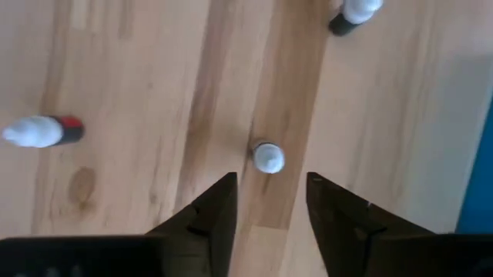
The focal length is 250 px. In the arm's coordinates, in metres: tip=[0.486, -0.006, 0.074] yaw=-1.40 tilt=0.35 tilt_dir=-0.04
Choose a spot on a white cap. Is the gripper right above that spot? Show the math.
White cap: pixel (267, 152)
Going straight down, the gripper lands at: (262, 169)
Gap right in the image ≈ 0.003 m
Gap up in the image ≈ 0.010 m
Image right, in the arm's axes = (cos(yaw), sin(yaw)) = (cos(-1.40), sin(-1.40)) = (0.170, -0.985)
Image up, in the arm's axes = (-sin(yaw), cos(yaw)) = (0.985, 0.170)
Move = gap right * image right + gap up * image up = 0.003 * (0.170, -0.985) + 0.010 * (0.985, 0.170) = (0.010, -0.001) m
New position = tip + move = (0.486, -0.006) + (0.010, -0.001) = (0.496, -0.007) m
Length of the move = sqrt(0.010^2 + (-0.001)^2) = 0.010 m
Lined up (within 0.02 m)? 0.010 < 0.02, so yes
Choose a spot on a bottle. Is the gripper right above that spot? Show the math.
Bottle: pixel (38, 131)
Going straight down, the gripper lands at: (262, 169)
Gap right in the image ≈ -0.124 m
Gap up in the image ≈ 0.022 m
Image right, in the arm's axes = (cos(yaw), sin(yaw)) = (cos(-1.40), sin(-1.40)) = (0.170, -0.985)
Image up, in the arm's axes = (-sin(yaw), cos(yaw)) = (0.985, 0.170)
Move = gap right * image right + gap up * image up = -0.124 * (0.170, -0.985) + 0.022 * (0.985, 0.170) = (0.001, 0.126) m
New position = tip + move = (0.486, -0.006) + (0.001, 0.126) = (0.487, 0.120) m
Length of the move = sqrt(0.001^2 + 0.126^2) = 0.126 m
Lined up (within 0.02 m)? 0.126 >= 0.02, so no
